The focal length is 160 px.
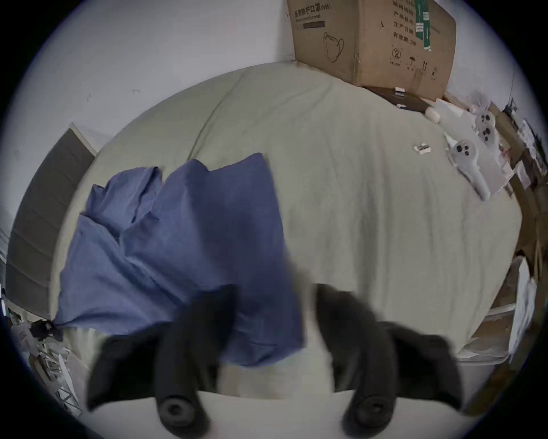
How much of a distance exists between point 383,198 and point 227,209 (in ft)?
0.603

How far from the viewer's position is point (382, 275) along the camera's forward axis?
127mm

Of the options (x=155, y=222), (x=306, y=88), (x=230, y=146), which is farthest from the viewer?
(x=306, y=88)

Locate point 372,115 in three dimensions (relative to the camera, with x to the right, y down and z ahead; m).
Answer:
(0.200, -0.211, 0.243)

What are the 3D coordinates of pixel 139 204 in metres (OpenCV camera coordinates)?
(-0.238, -0.027, 0.222)

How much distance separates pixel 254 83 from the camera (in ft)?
1.336

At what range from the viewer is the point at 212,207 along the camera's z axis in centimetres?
18.2

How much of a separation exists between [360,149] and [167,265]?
295mm

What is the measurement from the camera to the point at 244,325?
0.124m

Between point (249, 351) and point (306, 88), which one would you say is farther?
point (306, 88)

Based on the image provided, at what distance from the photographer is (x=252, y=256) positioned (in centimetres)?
15.4

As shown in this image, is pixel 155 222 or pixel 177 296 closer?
pixel 177 296

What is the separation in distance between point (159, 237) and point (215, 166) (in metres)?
0.127

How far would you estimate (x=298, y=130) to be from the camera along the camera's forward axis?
0.237m

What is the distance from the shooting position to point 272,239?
6.30 inches

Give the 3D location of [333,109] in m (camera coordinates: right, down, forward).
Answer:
(0.118, -0.218, 0.260)

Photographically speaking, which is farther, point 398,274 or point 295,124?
point 295,124

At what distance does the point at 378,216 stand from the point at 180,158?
1.079 feet

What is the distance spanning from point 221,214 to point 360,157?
198 mm

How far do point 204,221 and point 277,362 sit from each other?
160 mm

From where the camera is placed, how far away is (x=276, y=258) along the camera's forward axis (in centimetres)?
15.1

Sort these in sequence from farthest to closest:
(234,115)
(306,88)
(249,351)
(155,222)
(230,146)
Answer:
(306,88) > (234,115) > (230,146) > (155,222) > (249,351)

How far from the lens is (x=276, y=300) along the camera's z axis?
0.133 metres
